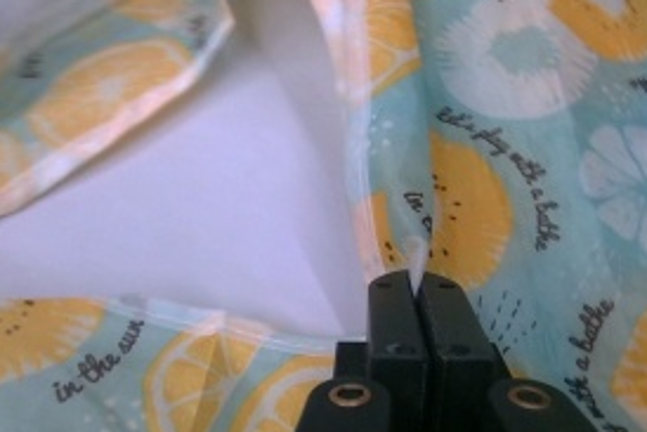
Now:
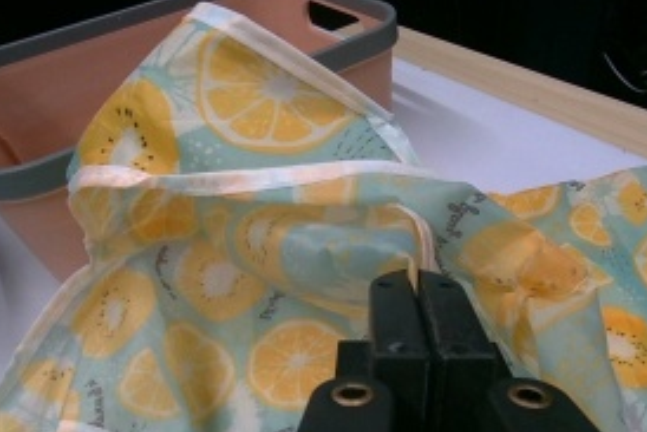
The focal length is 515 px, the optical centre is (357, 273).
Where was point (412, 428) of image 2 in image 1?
on the gripper
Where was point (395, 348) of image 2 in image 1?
on the gripper
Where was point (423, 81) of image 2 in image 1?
out of view
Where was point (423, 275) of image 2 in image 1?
moved
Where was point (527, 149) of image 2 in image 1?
out of view
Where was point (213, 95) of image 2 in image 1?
out of view
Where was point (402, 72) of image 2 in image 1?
out of view
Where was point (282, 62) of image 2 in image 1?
out of view
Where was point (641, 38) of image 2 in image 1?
out of view
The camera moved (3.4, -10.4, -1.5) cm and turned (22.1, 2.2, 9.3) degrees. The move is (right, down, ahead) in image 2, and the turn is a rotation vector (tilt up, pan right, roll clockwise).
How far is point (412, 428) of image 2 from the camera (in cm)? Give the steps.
In image 1: it moves with the camera, so can't triangulate
Depth ≈ 8.1 cm
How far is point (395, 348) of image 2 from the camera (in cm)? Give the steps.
In image 1: it moves with the camera, so can't triangulate
Depth ≈ 8.2 cm
